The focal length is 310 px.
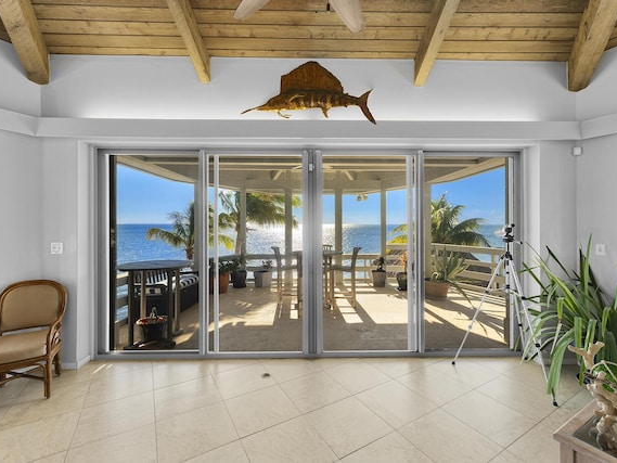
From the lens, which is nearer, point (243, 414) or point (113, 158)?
point (243, 414)

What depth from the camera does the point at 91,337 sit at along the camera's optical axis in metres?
3.18

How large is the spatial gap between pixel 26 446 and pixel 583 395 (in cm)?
401

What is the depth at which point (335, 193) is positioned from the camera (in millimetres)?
3218

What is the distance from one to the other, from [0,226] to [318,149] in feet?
9.67

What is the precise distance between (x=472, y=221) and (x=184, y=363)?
3.29m

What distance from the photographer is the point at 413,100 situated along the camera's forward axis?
10.1 feet

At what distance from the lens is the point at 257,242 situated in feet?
10.6

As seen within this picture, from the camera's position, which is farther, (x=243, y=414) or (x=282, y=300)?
(x=282, y=300)

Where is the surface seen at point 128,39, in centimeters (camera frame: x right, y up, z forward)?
(-170, 182, 296)

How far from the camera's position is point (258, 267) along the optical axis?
10.7 feet

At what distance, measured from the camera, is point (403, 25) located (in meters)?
2.84

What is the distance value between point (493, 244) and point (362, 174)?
158 centimetres

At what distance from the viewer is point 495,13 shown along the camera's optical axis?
9.01ft

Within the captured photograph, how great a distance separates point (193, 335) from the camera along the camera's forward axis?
3.27m

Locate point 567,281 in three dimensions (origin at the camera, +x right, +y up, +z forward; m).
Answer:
(2.57, -0.49, 2.98)

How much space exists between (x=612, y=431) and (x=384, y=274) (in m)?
2.18

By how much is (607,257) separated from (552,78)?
6.05ft

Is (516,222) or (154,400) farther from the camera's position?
(516,222)

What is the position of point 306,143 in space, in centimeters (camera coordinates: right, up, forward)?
(-2, 87, 306)

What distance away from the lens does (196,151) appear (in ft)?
10.6
